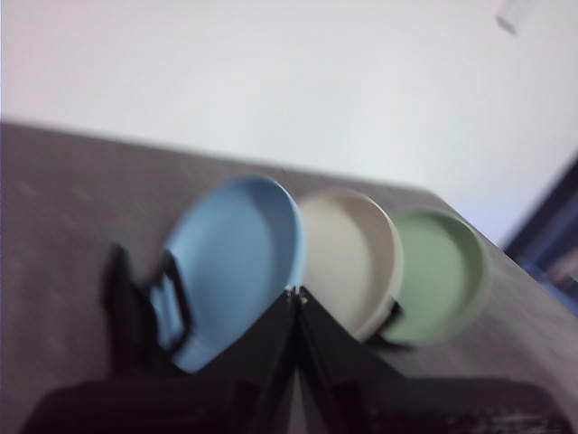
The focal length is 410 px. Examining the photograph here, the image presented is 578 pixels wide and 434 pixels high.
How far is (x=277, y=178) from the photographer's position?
2.858 ft

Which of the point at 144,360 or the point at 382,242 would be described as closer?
the point at 144,360

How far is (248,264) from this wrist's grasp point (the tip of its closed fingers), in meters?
0.285

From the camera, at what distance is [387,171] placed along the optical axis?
107.5 cm

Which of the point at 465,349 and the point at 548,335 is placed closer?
the point at 465,349

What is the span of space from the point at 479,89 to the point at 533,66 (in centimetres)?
15.9

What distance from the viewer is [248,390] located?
67 mm

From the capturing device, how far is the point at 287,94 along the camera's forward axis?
2.713 ft

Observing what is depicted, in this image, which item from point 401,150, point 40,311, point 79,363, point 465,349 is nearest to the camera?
point 79,363

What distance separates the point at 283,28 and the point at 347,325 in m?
0.554

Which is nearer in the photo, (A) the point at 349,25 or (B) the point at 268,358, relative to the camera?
(B) the point at 268,358

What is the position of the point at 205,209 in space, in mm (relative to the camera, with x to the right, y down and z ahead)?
(-103, -9, 468)

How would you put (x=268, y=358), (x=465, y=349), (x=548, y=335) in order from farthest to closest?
(x=548, y=335) > (x=465, y=349) > (x=268, y=358)

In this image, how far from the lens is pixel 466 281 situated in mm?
530

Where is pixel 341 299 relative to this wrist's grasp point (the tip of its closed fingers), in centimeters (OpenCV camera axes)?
(5.1, 6.4, 32.2)

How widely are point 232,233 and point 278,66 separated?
0.457m

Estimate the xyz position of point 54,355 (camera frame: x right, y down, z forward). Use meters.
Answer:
(-0.216, 0.124, 0.369)

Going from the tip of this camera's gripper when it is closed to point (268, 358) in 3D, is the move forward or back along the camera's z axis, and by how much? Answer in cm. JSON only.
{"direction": "back", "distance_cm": 4.6}

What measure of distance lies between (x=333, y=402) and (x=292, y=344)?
0.038 meters

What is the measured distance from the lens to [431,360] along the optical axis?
1.880 ft

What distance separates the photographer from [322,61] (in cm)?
80.9

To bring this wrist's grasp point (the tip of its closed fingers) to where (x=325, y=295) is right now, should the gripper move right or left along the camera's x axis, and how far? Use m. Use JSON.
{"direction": "right", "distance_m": 0.034}

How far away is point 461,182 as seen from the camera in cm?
121.7

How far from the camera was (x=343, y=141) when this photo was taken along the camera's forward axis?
959 millimetres

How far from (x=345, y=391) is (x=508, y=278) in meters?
0.963

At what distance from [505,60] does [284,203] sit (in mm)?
857

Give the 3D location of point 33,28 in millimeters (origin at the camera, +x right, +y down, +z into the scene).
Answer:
(-381, -275, 596)
